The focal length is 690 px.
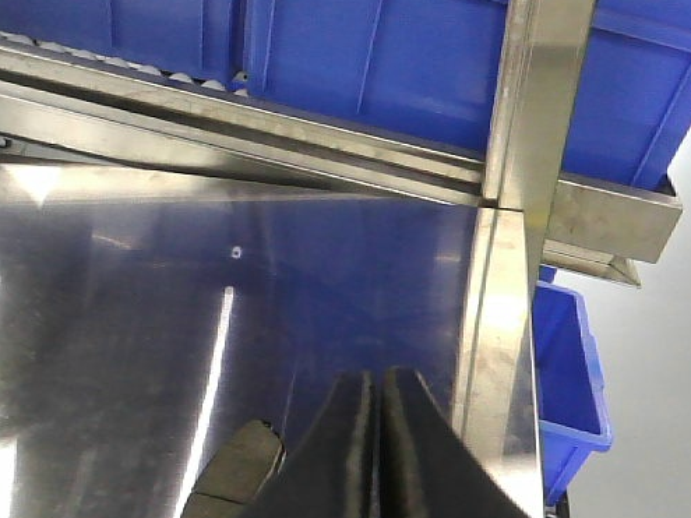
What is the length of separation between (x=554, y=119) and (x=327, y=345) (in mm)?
279

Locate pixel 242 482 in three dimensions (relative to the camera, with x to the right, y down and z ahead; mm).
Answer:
(-50, 109, 341)

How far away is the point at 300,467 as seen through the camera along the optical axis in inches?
3.37

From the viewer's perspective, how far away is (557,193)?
0.640 m

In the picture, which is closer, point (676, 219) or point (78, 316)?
point (78, 316)

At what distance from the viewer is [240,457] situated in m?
0.354

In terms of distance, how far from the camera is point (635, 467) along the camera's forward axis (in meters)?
1.401

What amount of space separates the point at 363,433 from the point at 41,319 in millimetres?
404

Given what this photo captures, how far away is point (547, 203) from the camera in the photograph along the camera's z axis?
61.0 centimetres

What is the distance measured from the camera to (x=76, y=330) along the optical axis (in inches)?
17.49

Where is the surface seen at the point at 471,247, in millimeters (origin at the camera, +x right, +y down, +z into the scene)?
(106, -9, 580)

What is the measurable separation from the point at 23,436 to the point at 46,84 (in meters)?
0.439

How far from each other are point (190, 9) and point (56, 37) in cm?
19.4

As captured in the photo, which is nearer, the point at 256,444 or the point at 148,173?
the point at 256,444

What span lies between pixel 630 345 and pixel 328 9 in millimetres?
1368

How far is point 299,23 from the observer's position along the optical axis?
0.651m

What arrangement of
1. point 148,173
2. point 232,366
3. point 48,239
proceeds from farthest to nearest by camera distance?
point 148,173, point 48,239, point 232,366

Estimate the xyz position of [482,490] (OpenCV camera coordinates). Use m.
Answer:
(0.016, 0.026, 0.078)

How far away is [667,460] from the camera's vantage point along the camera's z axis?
55.92 inches

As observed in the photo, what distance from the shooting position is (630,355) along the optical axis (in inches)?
65.87

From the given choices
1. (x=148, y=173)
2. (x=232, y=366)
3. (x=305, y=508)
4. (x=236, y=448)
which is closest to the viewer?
(x=305, y=508)

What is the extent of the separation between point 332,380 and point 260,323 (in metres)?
0.071

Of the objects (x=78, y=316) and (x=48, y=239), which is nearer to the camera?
(x=78, y=316)
